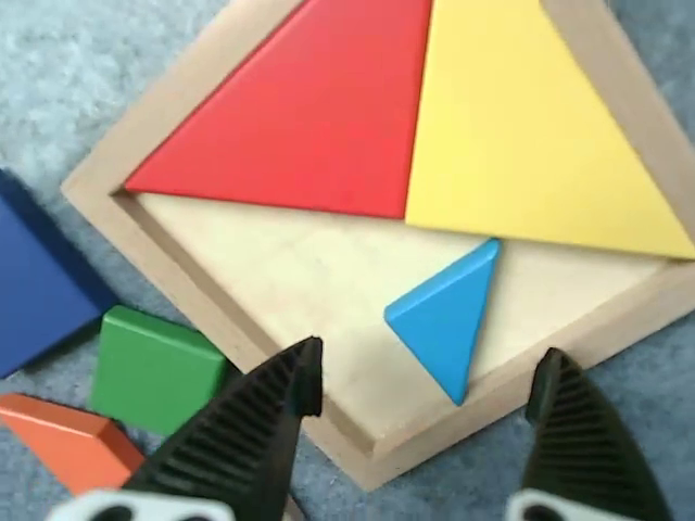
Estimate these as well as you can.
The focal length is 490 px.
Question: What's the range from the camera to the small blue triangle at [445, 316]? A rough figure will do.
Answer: approximately 12 cm

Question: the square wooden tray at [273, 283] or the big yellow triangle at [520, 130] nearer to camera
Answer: the big yellow triangle

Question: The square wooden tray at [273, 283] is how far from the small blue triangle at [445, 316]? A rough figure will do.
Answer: approximately 5 cm

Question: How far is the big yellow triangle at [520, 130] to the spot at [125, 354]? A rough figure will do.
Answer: approximately 12 cm

